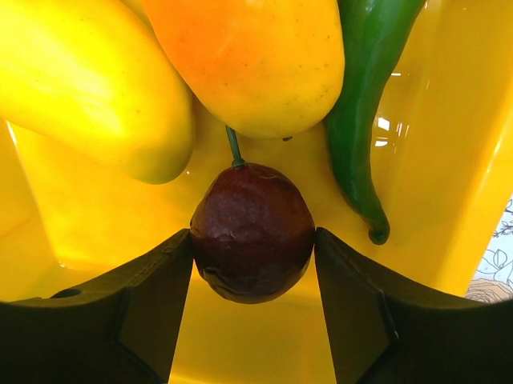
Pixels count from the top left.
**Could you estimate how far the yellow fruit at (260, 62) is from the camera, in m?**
Approximately 0.087 metres.

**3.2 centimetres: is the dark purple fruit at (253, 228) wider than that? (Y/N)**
Y.

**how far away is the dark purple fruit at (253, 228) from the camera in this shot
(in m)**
Approximately 0.120 metres.

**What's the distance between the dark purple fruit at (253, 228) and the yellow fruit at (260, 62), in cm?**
Approximately 6.0 centimetres.

